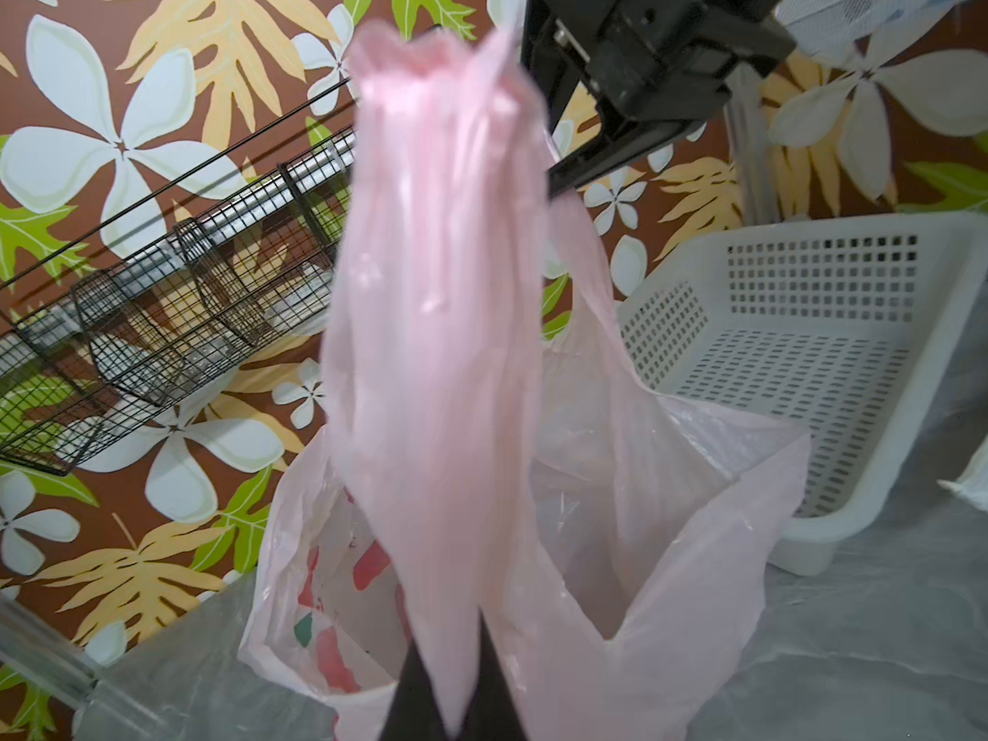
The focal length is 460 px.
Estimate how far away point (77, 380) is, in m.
0.541
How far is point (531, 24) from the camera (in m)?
0.160
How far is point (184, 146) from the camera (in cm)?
49.7
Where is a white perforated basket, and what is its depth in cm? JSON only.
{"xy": [805, 321], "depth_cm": 50.2}
